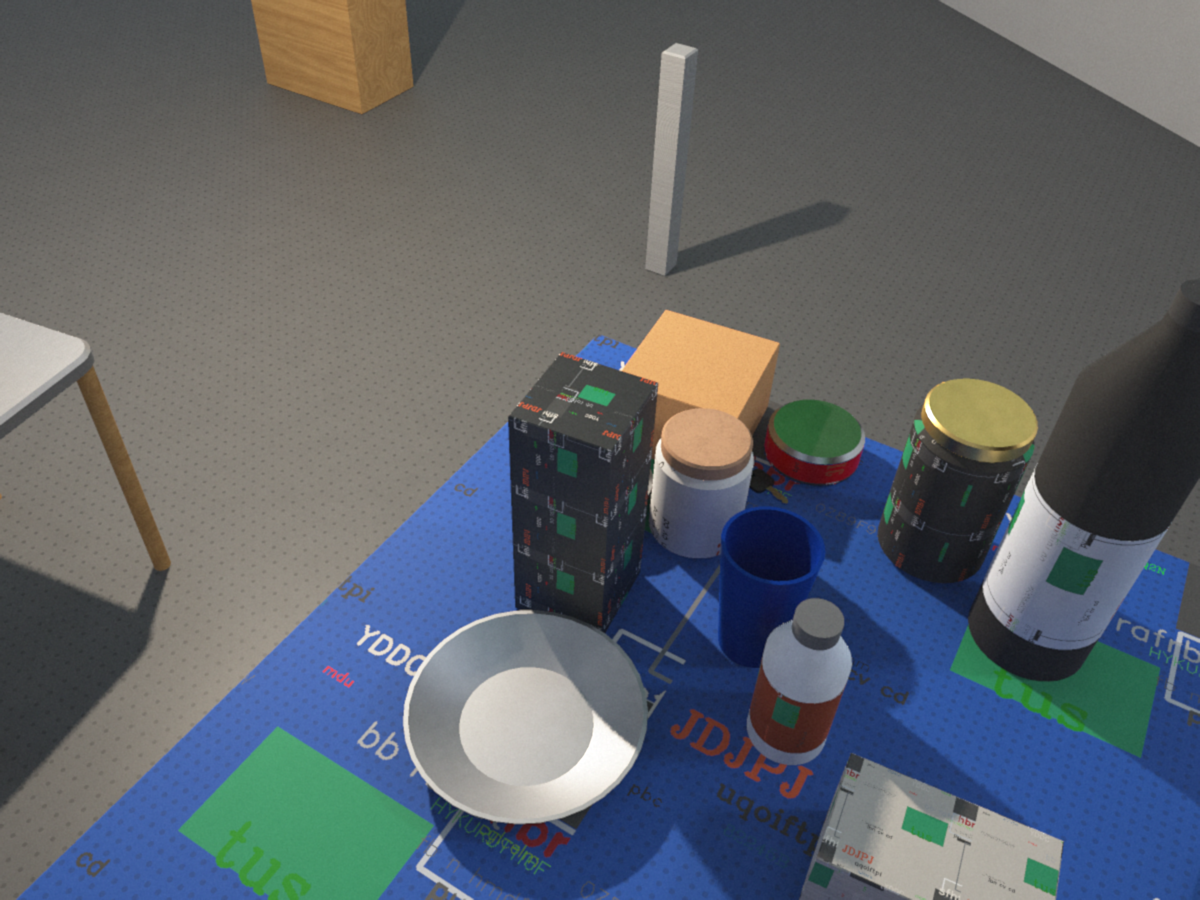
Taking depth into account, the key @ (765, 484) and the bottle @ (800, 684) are 27.8 centimetres apart.
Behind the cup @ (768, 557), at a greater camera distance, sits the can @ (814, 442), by 13.7 centimetres.
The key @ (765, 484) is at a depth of 87.1 centimetres.
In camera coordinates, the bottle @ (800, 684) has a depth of 61.8 centimetres.
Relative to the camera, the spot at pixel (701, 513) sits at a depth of 76.7 centimetres.
